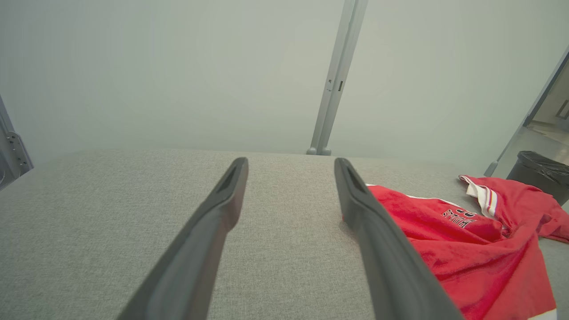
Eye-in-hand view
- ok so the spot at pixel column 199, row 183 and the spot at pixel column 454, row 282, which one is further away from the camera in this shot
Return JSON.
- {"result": "spot at pixel column 199, row 183"}
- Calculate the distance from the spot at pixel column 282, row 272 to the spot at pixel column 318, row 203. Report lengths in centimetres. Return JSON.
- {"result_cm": 13.6}
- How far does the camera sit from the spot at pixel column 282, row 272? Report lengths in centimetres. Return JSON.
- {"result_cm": 24.6}
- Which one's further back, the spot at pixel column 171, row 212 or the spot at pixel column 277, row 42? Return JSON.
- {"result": "spot at pixel column 277, row 42"}
